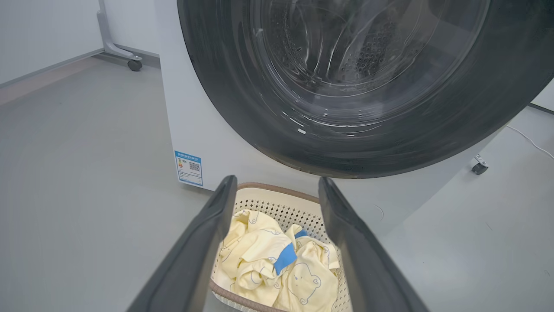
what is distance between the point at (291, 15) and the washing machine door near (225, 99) Around 16.7 cm, point to point.
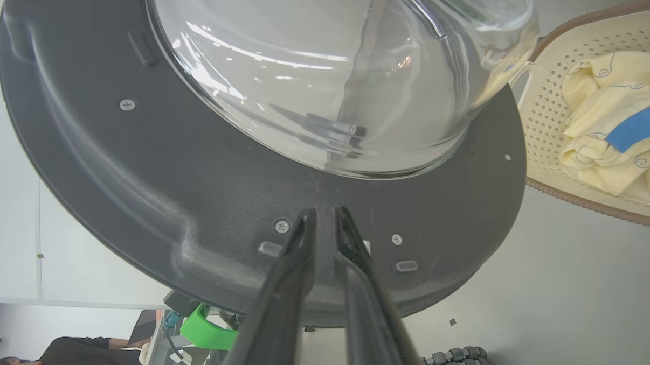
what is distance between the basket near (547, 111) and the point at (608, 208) Around 16.7 cm, point to point.
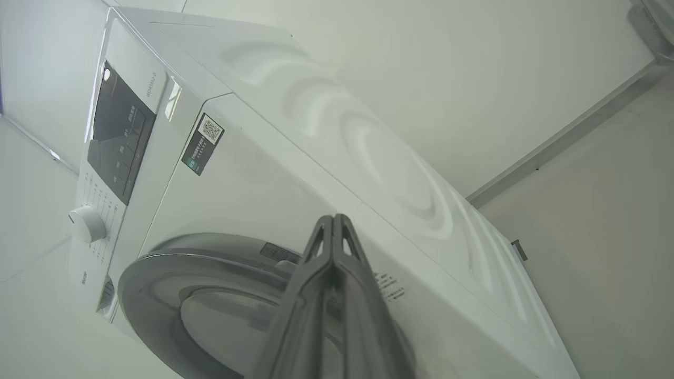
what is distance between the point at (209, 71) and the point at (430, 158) Around 70.3 cm, point to point.
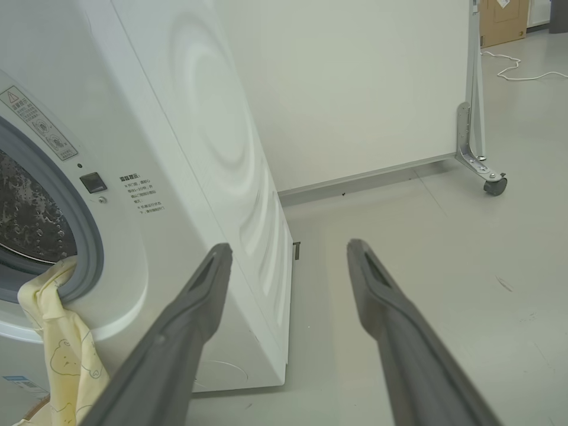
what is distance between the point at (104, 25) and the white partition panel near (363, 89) Around 72.4 cm, point to point.
